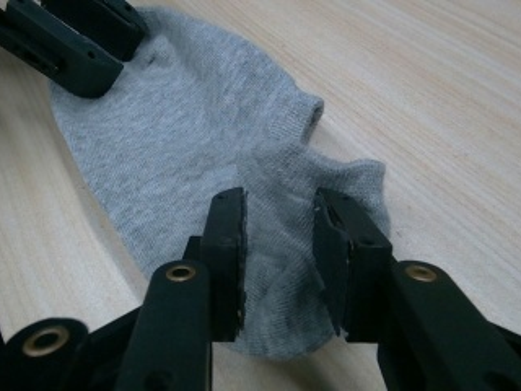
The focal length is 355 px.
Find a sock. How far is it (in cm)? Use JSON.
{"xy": [191, 122], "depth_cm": 12.8}
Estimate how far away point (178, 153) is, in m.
0.121
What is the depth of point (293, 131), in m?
0.102
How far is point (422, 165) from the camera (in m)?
0.127
